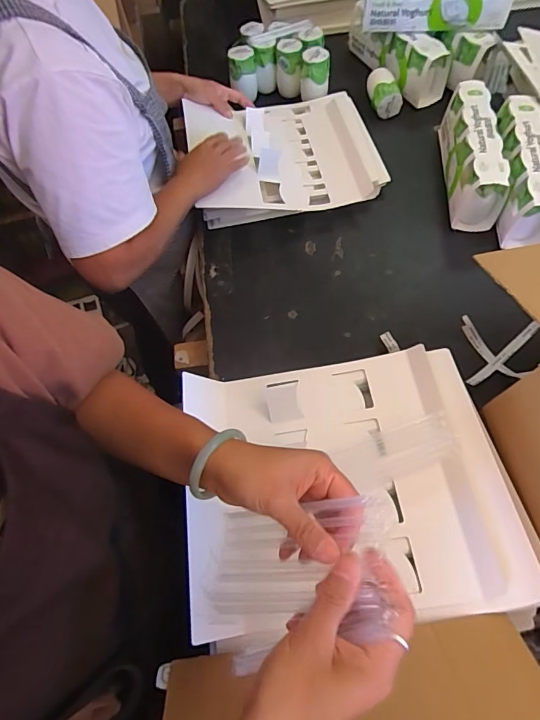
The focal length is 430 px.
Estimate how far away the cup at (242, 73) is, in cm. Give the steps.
Endpoints: (245, 44), (251, 102)
Actual size ≈ 12.3 cm
Size in pixels = √((251 − 245)² + (102 − 44)²) = 58 px
Depth = focal length × actual size ÷ size in pixels = 430 × 12.3 ÷ 58 = 91.2 cm
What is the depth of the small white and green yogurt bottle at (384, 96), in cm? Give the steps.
Endpoints: (373, 69), (393, 117)
Actual size ≈ 10.9 cm
Size in pixels = √((393 − 373)² + (117 − 69)²) = 52 px
Depth = focal length × actual size ÷ size in pixels = 430 × 10.9 ÷ 52 = 90.1 cm
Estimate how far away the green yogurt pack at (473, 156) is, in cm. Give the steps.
Endpoints: (464, 81), (485, 232)
Actual size ≈ 26.9 cm
Size in pixels = √((485 − 464)² + (232 − 81)²) = 152 px
Depth = focal length × actual size ÷ size in pixels = 430 × 26.9 ÷ 152 = 76.1 cm
